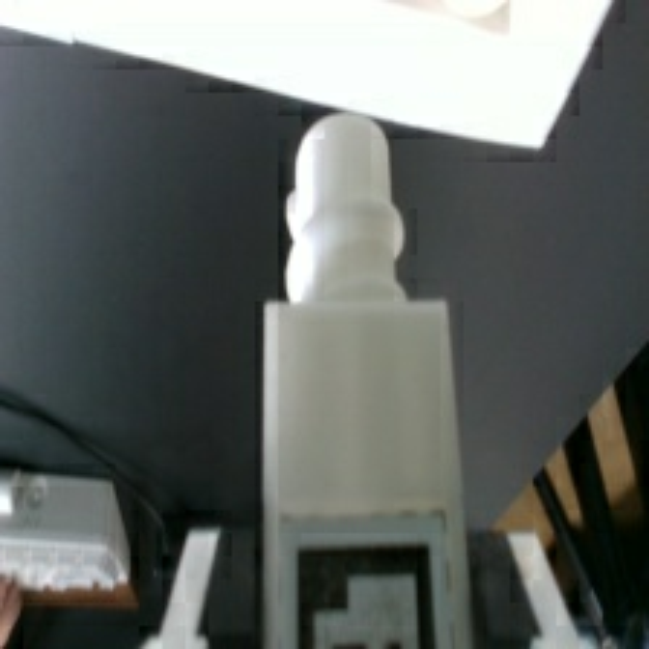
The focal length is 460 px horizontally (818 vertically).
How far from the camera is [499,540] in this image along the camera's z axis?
83mm

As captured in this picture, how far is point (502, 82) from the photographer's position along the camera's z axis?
16.4cm

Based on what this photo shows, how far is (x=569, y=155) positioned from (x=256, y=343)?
7.14 inches

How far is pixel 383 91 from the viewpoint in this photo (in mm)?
164

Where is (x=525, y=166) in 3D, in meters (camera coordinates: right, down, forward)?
(0.095, -0.041, 0.221)

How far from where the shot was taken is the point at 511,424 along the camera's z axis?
0.348 m

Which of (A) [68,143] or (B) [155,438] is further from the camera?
(B) [155,438]

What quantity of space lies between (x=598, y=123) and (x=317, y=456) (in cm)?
19.7

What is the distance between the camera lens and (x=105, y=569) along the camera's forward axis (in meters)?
0.390

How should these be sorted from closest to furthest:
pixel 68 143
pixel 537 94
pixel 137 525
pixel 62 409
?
pixel 537 94 → pixel 68 143 → pixel 62 409 → pixel 137 525

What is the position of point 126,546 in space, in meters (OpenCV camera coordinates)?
(-0.189, 0.119, 0.427)

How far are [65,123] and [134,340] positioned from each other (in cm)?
9.8

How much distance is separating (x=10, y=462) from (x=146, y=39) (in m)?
0.291

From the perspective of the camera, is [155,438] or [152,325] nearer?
[152,325]

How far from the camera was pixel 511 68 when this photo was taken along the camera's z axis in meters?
0.162

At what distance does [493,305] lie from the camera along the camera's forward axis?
10.79 inches

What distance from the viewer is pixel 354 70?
0.159m

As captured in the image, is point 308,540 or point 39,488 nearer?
point 308,540

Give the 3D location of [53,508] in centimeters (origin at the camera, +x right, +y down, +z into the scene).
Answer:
(-21.4, 8.3, 35.6)

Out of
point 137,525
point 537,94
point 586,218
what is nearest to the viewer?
point 537,94

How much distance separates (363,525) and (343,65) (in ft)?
0.361

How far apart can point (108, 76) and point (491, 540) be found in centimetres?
17.8

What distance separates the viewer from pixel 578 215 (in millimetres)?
240
